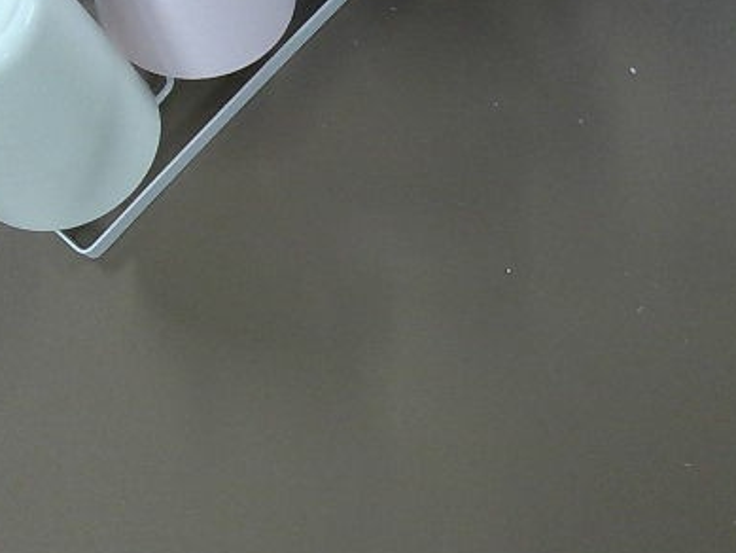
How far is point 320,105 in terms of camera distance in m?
0.402

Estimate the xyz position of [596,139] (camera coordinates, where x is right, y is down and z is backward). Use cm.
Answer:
(10.3, -6.2, -39.9)

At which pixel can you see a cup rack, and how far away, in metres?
[258,84], 0.400 metres

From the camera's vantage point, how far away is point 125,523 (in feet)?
1.228

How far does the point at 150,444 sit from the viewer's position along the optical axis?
0.379m

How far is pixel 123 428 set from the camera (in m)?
0.380

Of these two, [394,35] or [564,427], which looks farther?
[394,35]

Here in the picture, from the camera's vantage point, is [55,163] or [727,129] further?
[727,129]

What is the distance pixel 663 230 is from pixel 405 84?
13.2 centimetres

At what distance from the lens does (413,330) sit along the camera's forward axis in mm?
387

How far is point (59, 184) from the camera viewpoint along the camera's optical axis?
0.285 metres

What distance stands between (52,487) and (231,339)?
0.100 meters

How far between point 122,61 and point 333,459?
18.6 cm

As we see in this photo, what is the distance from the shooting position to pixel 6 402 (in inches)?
15.02

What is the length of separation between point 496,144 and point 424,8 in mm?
73

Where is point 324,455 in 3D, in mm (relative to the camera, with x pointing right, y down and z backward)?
(-19, 77, -379)

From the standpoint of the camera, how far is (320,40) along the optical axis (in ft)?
1.333
